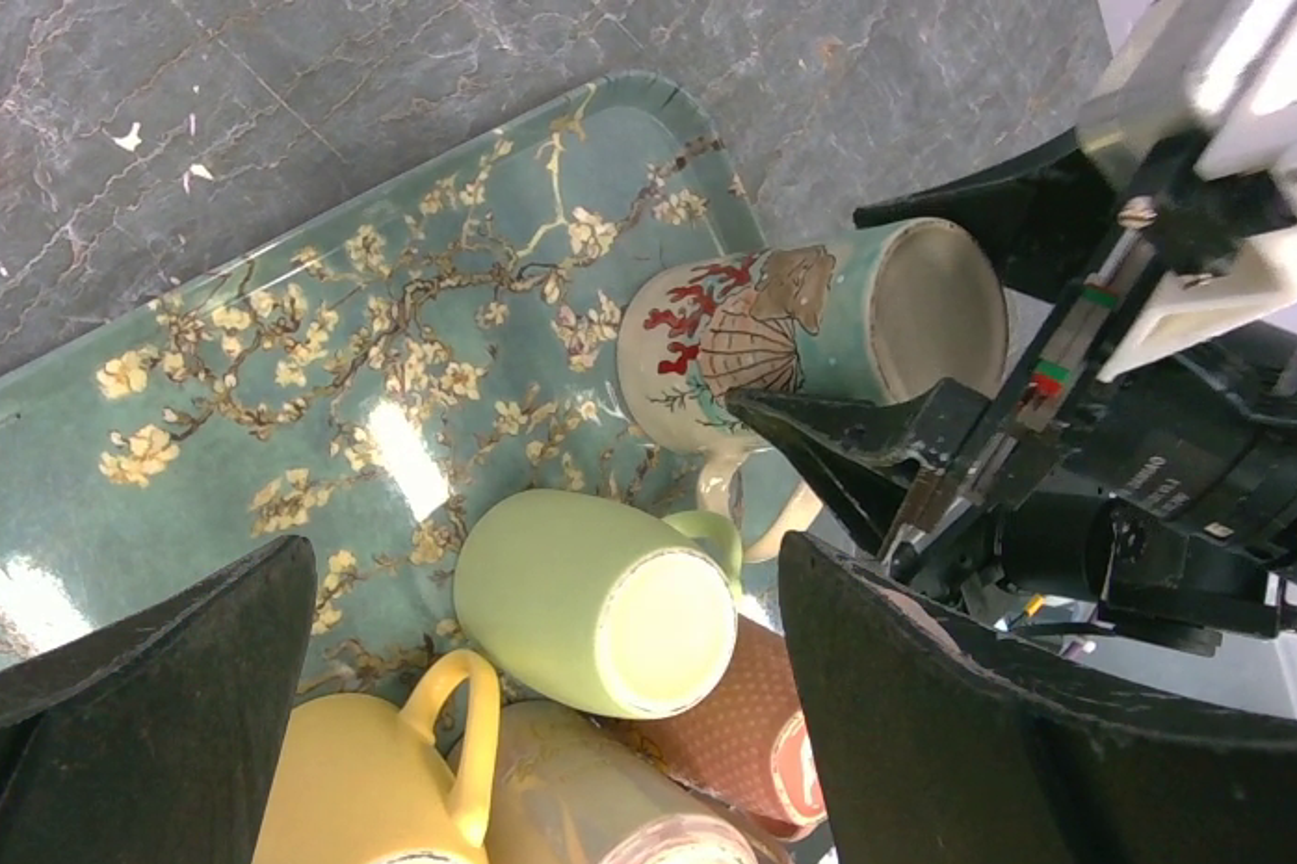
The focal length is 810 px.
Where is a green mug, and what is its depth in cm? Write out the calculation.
Location: (599, 604)
Edges: (557, 701), (634, 508)
Size in pixels = √((634 - 557)² + (701 - 508)²) = 208 px
Physical size ≈ 7.3 cm
Distance from the camera = focal length × physical size / size in pixels = 810 × 7.3 / 208 = 28.4 cm
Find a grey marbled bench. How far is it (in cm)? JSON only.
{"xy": [366, 75], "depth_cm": 32.4}
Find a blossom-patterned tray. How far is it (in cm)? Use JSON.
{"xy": [125, 391], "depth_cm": 28.5}
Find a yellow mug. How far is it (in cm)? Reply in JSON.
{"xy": [348, 799], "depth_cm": 25.0}
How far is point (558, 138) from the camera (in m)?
0.358
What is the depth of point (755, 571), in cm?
41.5
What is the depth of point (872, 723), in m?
0.104
